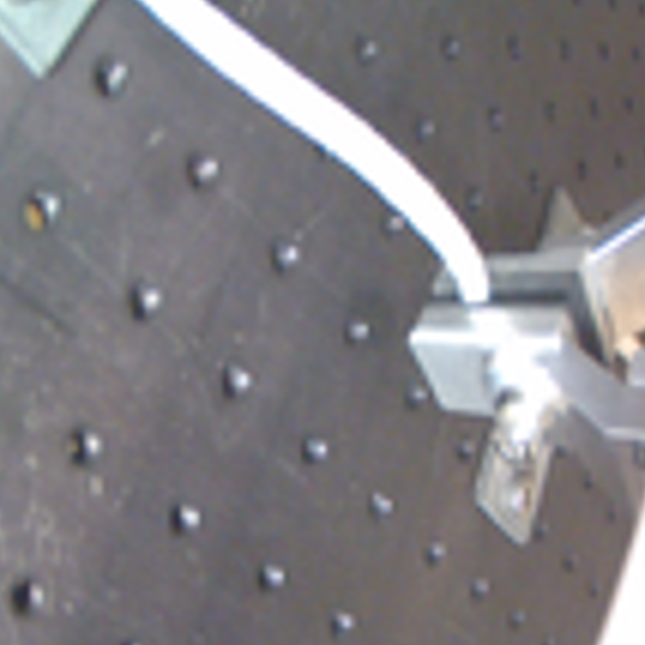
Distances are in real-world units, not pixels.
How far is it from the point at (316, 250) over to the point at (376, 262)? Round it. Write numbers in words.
two centimetres

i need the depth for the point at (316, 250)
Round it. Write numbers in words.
sixteen centimetres

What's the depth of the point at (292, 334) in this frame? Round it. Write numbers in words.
fifteen centimetres

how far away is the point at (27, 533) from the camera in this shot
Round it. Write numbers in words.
eleven centimetres

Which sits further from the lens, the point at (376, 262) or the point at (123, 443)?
the point at (376, 262)

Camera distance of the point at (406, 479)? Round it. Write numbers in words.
seventeen centimetres

